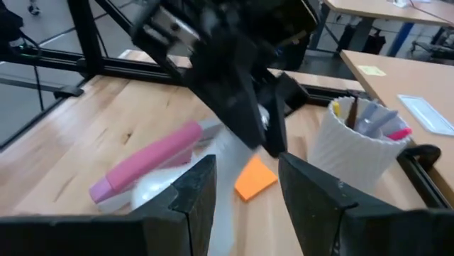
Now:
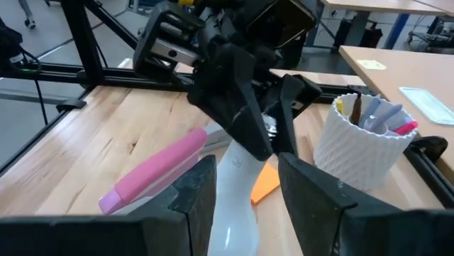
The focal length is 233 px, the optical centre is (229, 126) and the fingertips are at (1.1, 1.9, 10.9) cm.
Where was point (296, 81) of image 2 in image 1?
[290, 81]
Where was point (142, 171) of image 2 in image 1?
[135, 162]
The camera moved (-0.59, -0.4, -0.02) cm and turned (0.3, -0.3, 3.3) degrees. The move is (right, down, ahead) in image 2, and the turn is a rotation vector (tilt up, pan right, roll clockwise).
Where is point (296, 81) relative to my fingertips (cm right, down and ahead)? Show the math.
Match in image 1: (290, 81)
Lens distortion: small
Without the rotation = (290, 81) rotated by (-0.3, 0.3, -3.3) degrees = (289, 79)
Parallax in x = 289 − 296 = -7 px, too small to triangulate
Estimated depth ≈ 22.1 cm
Right of the camera = (x − centre x) × depth ÷ focal length = (296 − 229) × 22.1 ÷ 233 = 6.4 cm
Down from the camera = (y − centre y) × depth ÷ focal length = (81 − 126) × 22.1 ÷ 233 = -4.3 cm
From the fingertips = (right, down, depth) − fingertips = (6.4, -4.3, 22.1) − (1.1, 1.9, 10.9) = (5.3, -6.2, 11.2) cm
Is that point where the fingertips would close? no
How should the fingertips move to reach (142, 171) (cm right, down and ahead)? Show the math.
Match in image 1: (135, 162)
Lens distortion: small
Without the rotation = (135, 162) rotated by (-0.3, 0.3, -3.3) degrees = (139, 168)
Parallax in x = 139 − 142 = -3 px, too small to triangulate
Estimated depth ≈ 31.8 cm
Right of the camera = (x − centre x) × depth ÷ focal length = (142 − 229) × 31.8 ÷ 233 = -11.9 cm
Down from the camera = (y − centre y) × depth ÷ focal length = (171 − 126) × 31.8 ÷ 233 = 6.1 cm
From the fingertips = (right, down, depth) − fingertips = (-11.9, 6.1, 31.8) − (1.1, 1.9, 10.9) = (-13.0, 4.2, 20.9) cm
Is that point where the fingertips would close? no
